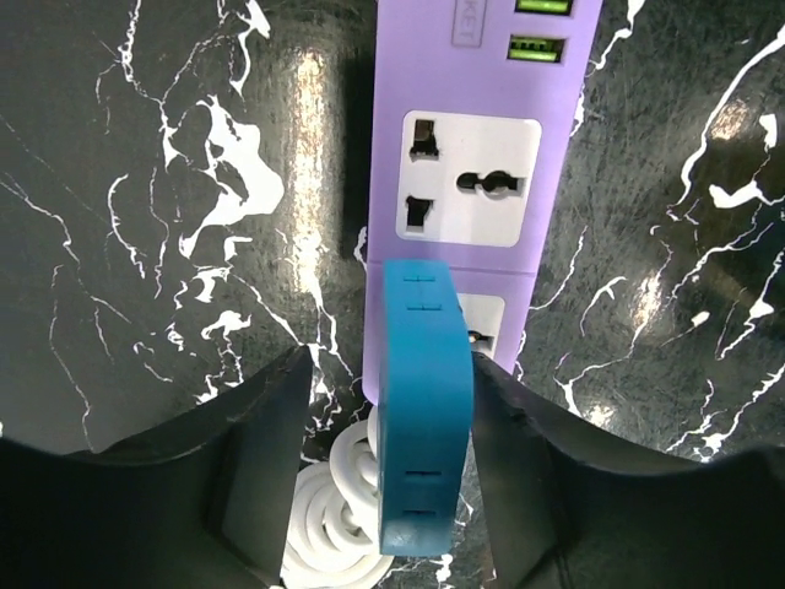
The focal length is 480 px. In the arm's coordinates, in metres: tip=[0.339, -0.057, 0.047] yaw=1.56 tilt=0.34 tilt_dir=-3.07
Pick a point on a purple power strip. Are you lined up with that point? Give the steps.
Purple power strip: at (443, 61)
Going straight down, the gripper lands at: (388, 361)
Offset right in the picture ≈ 0.012 m
Offset up in the picture ≈ 0.084 m
Picture right, in the arm's axes = (cos(yaw), sin(yaw)) = (cos(1.56), sin(1.56)) = (0.011, 1.000)
Picture up, in the arm's axes = (-sin(yaw), cos(yaw)) = (-1.000, 0.011)
Move = offset right * picture right + offset up * picture up = 0.012 * (0.011, 1.000) + 0.084 * (-1.000, 0.011) = (-0.084, 0.013) m
Goal = tip + move = (0.339, -0.057) + (-0.084, 0.013) = (0.255, -0.044) m
Distance to move = sqrt((-0.084)^2 + 0.013^2) = 0.085 m
Lined up (within 0.02 m)? 0.085 >= 0.02, so no
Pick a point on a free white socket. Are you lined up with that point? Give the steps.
Free white socket: at (481, 146)
Going straight down, the gripper lands at: (388, 361)
Offset right in the picture ≈ 0.022 m
Offset up in the picture ≈ 0.065 m
Picture right, in the arm's axes = (cos(yaw), sin(yaw)) = (cos(1.56), sin(1.56)) = (0.011, 1.000)
Picture up, in the arm's axes = (-sin(yaw), cos(yaw)) = (-1.000, 0.011)
Move = offset right * picture right + offset up * picture up = 0.022 * (0.011, 1.000) + 0.065 * (-1.000, 0.011) = (-0.065, 0.023) m
Goal = tip + move = (0.339, -0.057) + (-0.065, 0.023) = (0.274, -0.034) m
Distance to move = sqrt((-0.065)^2 + 0.023^2) = 0.069 m
Lined up (within 0.02 m)? 0.069 >= 0.02, so no
